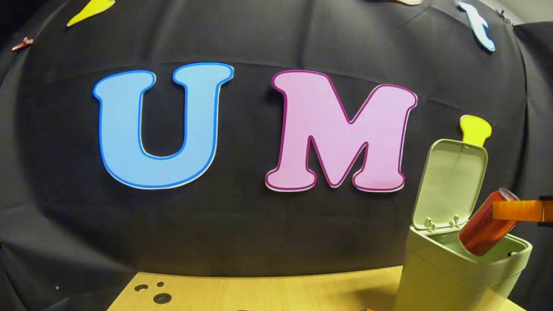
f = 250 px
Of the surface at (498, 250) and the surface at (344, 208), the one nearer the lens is the surface at (498, 250).
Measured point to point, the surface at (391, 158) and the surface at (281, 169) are 266 millimetres apart.
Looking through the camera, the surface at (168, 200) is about 519 millimetres away.
